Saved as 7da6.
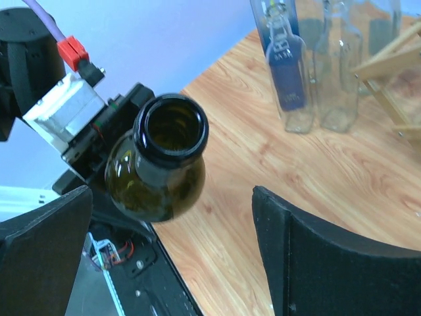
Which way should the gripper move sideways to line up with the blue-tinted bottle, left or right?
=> right
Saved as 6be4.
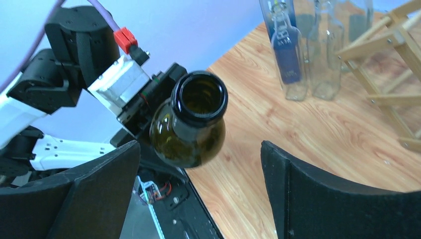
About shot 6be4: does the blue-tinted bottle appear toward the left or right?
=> right
